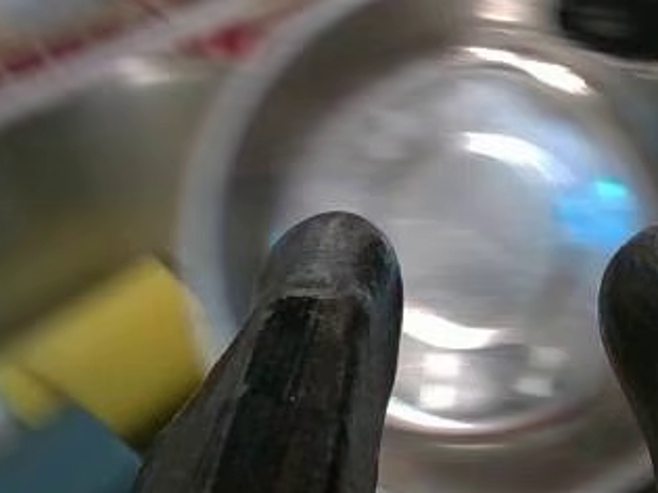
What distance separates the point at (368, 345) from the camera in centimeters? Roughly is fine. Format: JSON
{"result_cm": 8}

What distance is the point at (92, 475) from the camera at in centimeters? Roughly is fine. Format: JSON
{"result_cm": 31}

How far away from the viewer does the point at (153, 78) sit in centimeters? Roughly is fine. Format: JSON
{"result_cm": 38}

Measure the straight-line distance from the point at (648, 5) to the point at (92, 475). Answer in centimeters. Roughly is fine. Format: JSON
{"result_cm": 24}

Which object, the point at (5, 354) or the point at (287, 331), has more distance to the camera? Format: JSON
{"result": "point at (5, 354)"}

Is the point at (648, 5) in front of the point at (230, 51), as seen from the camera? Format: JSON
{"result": true}

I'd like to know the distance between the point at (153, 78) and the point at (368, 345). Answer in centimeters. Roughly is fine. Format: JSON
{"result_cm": 33}

